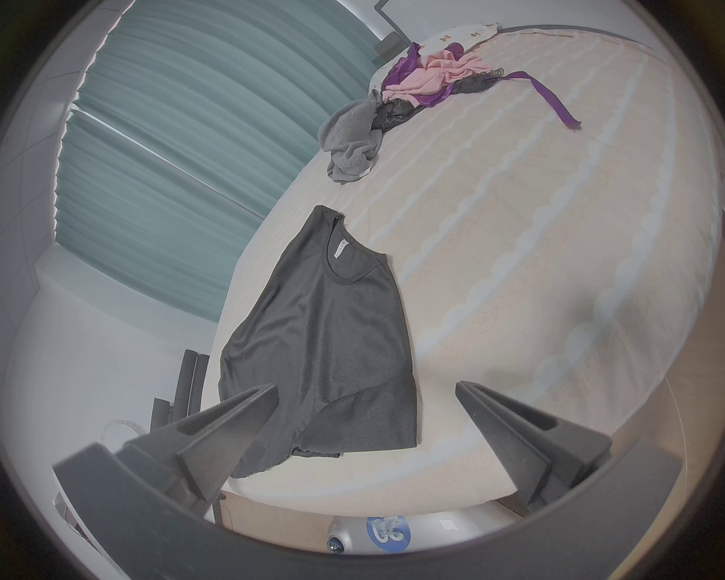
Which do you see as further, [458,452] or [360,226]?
[360,226]

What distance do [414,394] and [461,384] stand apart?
0.061 m

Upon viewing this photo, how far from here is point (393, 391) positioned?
0.148m

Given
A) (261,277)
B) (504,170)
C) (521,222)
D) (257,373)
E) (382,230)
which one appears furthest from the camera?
(261,277)

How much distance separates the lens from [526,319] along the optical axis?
0.107 meters

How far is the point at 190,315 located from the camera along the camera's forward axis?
78.21 inches

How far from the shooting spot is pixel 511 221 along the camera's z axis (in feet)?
0.452

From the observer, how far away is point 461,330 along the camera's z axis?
0.138m

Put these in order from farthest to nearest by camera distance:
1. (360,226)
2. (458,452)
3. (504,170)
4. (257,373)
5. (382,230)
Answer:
(257,373) > (360,226) > (382,230) > (504,170) > (458,452)

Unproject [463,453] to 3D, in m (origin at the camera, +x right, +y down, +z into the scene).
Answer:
(0.069, 0.111, 0.100)

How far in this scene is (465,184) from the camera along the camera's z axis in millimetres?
188

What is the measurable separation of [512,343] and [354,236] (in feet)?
0.813

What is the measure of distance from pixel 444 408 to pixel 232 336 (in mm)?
649

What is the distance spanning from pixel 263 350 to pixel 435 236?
1.195 ft

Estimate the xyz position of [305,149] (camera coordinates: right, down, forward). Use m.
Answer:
(-0.429, -1.078, 1.265)

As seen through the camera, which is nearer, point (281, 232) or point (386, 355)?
point (386, 355)

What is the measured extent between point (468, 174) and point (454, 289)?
14.5cm

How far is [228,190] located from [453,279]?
1809 mm

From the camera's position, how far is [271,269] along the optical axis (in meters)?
0.540

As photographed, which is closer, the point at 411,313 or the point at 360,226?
the point at 411,313

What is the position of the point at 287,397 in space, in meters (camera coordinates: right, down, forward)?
(-0.105, 0.150, 0.246)

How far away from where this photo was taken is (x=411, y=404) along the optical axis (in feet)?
0.441

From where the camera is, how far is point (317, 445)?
16.5 centimetres
